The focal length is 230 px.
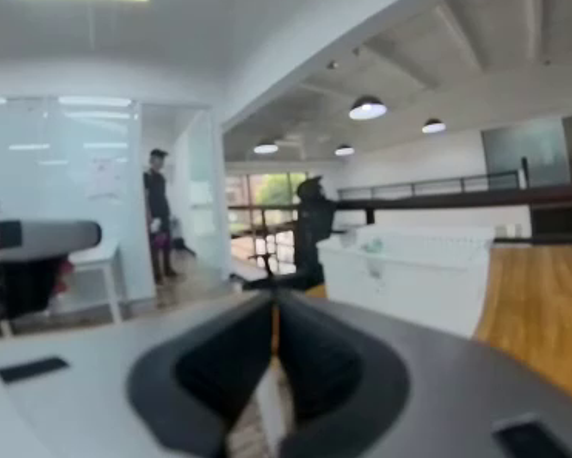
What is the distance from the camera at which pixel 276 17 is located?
169.7 centimetres

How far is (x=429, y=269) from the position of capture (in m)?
0.364

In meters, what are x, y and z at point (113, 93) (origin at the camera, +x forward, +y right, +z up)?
(1.990, -2.052, 1.507)

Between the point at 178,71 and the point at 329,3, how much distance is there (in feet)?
7.110

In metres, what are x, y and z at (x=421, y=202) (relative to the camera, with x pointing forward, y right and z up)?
(1.206, 0.766, 0.123)

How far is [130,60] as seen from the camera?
2015 millimetres

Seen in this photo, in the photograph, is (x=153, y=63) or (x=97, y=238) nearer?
(x=97, y=238)

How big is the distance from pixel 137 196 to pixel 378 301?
270.2 centimetres

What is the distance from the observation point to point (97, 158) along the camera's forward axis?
203.4 centimetres

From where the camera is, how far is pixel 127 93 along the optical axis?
208.0 centimetres

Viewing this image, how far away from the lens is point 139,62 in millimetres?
2082

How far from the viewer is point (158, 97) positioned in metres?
2.304

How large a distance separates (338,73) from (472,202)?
4.581 metres

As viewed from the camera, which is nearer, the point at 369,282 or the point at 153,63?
the point at 369,282

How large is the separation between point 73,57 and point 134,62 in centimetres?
78.9

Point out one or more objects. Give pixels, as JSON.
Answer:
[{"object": "basket", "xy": [407, 261]}, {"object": "person", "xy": [158, 212]}]

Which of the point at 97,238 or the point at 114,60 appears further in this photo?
the point at 114,60

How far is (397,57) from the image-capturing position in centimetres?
378.0
